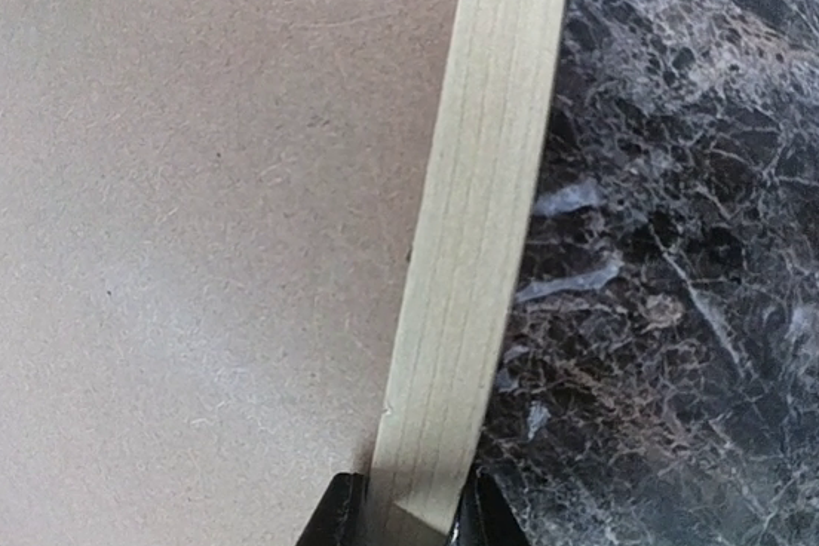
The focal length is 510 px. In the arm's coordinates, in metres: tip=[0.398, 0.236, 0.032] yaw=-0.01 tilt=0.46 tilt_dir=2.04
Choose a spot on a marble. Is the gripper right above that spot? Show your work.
Marble: at (693, 428)
Where the gripper would land: (412, 494)
Gap right in the picture: about 0.061 m
Gap up in the picture: about 0.009 m
Picture right, in the arm's axes = (cos(yaw), sin(yaw)) = (cos(-0.01), sin(-0.01)) = (1.000, -0.010)
Picture up, in the arm's axes = (-sin(yaw), cos(yaw)) = (0.010, 1.000)
Move = gap right * picture right + gap up * picture up = 0.061 * (1.000, -0.010) + 0.009 * (0.010, 1.000) = (0.061, 0.008) m
New position = tip + move = (0.398, 0.236) + (0.061, 0.008) = (0.459, 0.244) m
Length of the move = sqrt(0.061^2 + 0.008^2) = 0.062 m
Lined up (within 0.02 m)? 0.062 >= 0.02, so no
